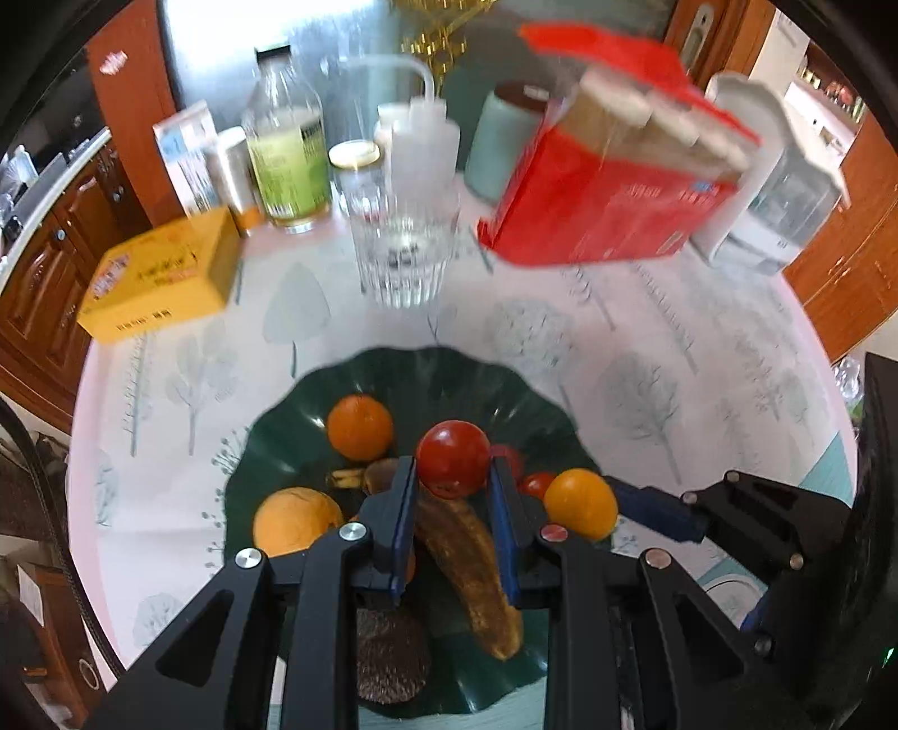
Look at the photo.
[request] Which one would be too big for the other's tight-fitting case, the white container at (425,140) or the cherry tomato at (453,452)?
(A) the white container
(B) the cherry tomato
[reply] A
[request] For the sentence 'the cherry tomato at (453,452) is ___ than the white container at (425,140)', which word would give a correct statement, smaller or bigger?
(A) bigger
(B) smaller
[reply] B
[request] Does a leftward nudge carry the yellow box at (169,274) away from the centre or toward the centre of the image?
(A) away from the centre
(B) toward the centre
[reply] A
